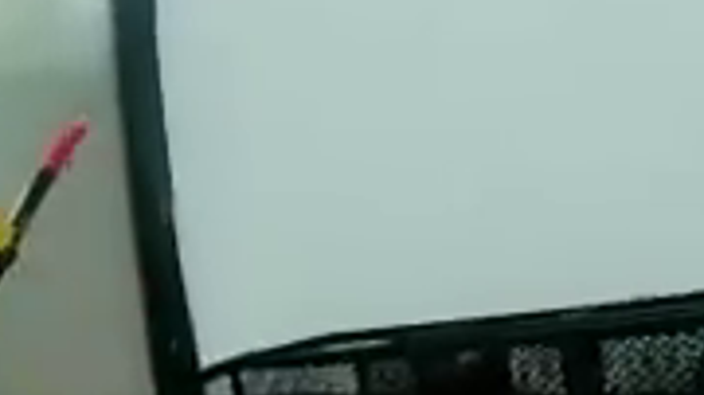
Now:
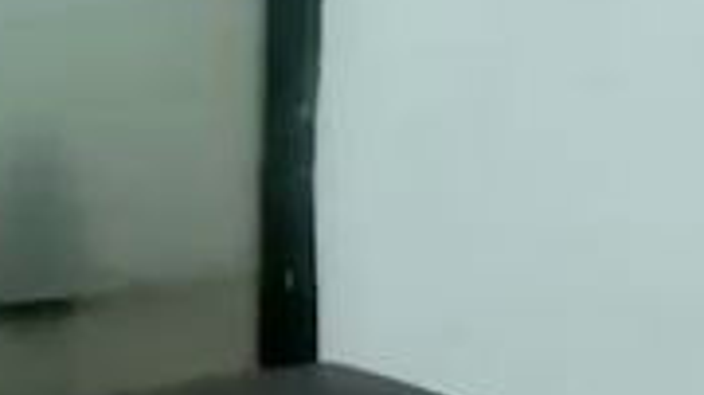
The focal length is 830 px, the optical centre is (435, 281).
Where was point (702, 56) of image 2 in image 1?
[419, 88]
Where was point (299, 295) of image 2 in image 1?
[182, 354]
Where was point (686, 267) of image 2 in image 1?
[439, 233]
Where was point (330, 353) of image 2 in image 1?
out of view
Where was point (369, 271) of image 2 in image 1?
[233, 319]
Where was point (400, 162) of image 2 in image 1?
[240, 228]
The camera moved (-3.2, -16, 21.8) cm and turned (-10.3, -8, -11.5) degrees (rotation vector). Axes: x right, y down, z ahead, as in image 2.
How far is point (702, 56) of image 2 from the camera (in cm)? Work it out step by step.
Match in image 1: (419, 88)
Lens distortion: too large to triangulate
Estimated depth: about 49.7 cm
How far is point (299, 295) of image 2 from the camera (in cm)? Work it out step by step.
Match in image 1: (182, 354)
Lens distortion: too large to triangulate
Estimated depth: about 86.5 cm
